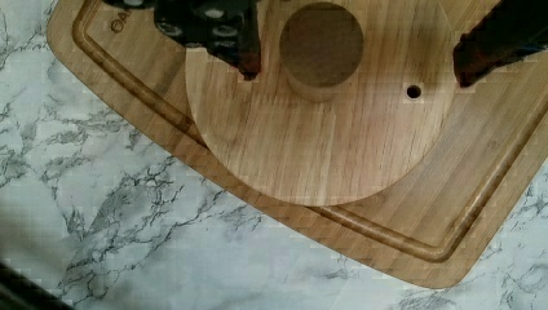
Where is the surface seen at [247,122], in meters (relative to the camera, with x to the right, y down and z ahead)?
(-0.017, -0.015, 0.210)

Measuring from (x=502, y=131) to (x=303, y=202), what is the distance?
12.4 centimetres

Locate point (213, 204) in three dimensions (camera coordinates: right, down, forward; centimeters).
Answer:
(-4.4, 3.6, 26.3)

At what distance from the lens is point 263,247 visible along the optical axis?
0.262m

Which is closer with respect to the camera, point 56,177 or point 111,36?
point 111,36

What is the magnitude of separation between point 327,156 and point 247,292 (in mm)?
119

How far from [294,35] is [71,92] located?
18.5cm

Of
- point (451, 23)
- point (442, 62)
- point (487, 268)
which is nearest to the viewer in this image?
point (442, 62)

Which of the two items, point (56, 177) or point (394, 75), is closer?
point (394, 75)

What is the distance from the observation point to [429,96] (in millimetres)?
196

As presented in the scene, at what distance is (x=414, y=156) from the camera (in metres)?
0.199

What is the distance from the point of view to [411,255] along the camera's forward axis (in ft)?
0.782

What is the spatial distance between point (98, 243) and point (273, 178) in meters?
0.142

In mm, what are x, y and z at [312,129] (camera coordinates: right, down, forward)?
(16, -11, 204)

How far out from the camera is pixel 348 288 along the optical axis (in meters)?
0.260

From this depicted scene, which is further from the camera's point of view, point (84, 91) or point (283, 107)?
point (84, 91)

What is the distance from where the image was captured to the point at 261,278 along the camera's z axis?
263 mm

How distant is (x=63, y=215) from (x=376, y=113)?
217 millimetres

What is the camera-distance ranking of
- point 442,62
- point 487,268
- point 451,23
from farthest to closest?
point 487,268 → point 451,23 → point 442,62

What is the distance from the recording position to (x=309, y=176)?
20.6cm

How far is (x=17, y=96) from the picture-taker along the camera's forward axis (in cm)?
26.9

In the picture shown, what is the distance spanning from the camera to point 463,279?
0.256 meters

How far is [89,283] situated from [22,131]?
113 millimetres
